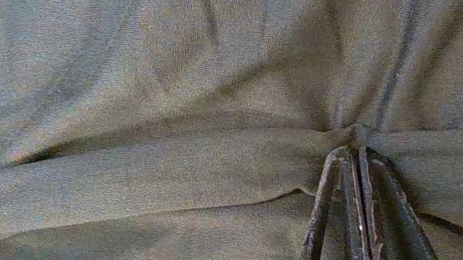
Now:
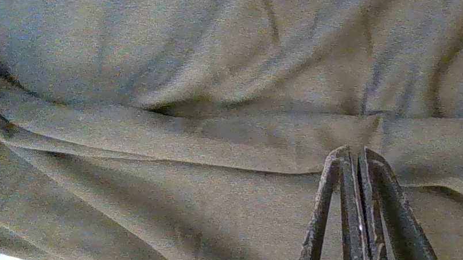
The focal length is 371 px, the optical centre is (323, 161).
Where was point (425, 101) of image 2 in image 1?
[407, 111]
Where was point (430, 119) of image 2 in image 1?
[415, 132]
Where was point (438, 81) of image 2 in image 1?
[422, 86]
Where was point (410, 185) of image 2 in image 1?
hidden
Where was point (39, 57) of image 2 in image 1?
out of view
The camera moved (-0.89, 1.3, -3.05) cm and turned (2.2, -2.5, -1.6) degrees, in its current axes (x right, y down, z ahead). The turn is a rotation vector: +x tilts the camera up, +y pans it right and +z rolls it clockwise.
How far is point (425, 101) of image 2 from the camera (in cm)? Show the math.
In image 1: (407, 111)
Lens distortion: small
With the camera's turn undone = (407, 111) rotated by (-2.2, 2.5, 1.6) degrees = (425, 128)
Parallax in y = 128 - 101 = 27 px
Pixels from centre = 128 - 161 = -33 px
Depth = (focal length * move down - pixels from centre * move ahead) / parallax = (371 * 1.3 - (-33) * (-3.05)) / 27 = (482.3 - 100.65) / 27 = 381.65 / 27 = 14.1 cm
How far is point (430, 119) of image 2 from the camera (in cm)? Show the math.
In image 1: (415, 132)
Lens distortion: small
With the camera's turn undone = (415, 132) rotated by (-2.2, 2.5, 1.6) degrees = (433, 149)
Parallax in y = 149 - 119 = 30 px
Pixels from centre = 149 - 161 = -12 px
Depth = (focal length * move down - pixels from centre * move ahead) / parallax = (371 * 1.3 - (-12) * (-3.05)) / 30 = (482.3 - 36.6) / 30 = 445.7 / 30 = 14.9 cm
